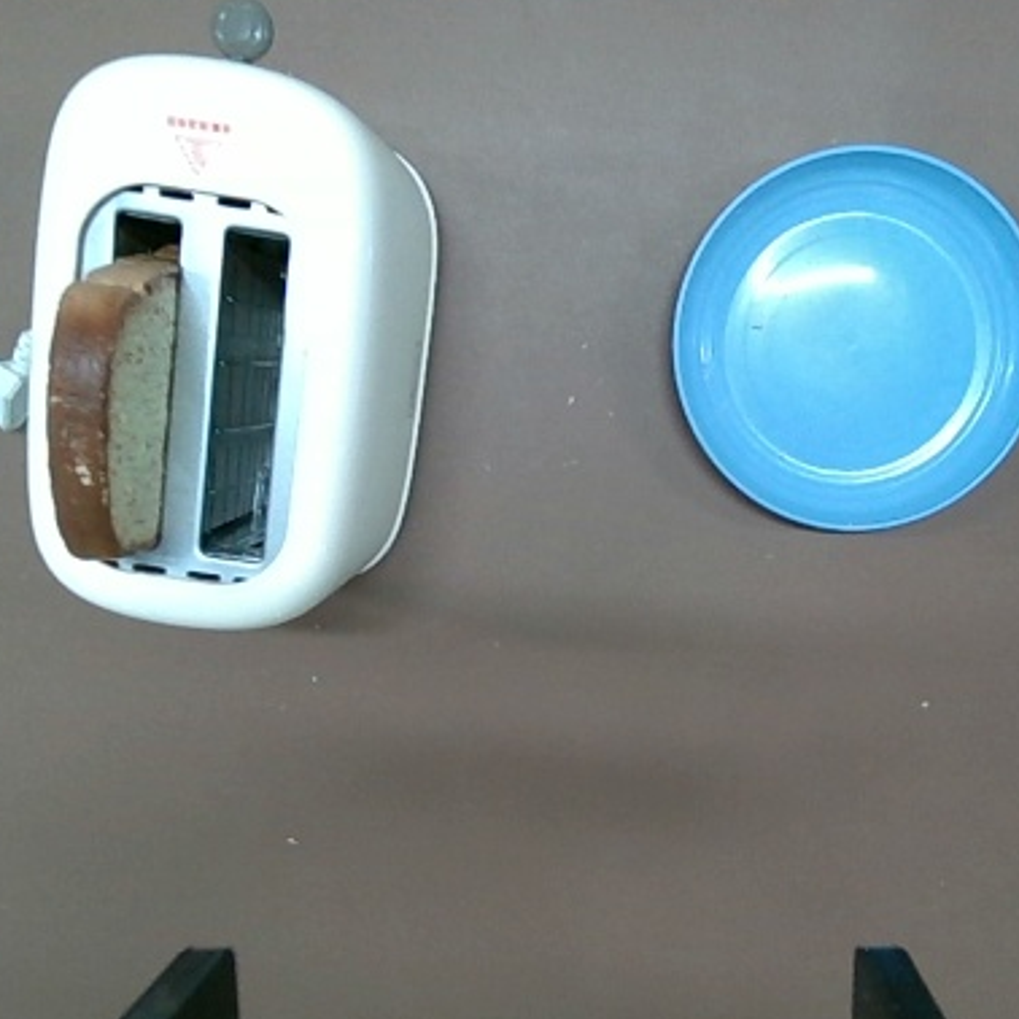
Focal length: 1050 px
**A person stands in front of the camera, facing it. Which of their hands, left or right, is farther from the toaster?
A: right B: left**
B

**If something struck the blue plate located at <861, 327> on its left as seen in the photo, would the blue plate located at <861, 327> move toward the middle or the edge of the frame?
A: the edge B: the middle**
A

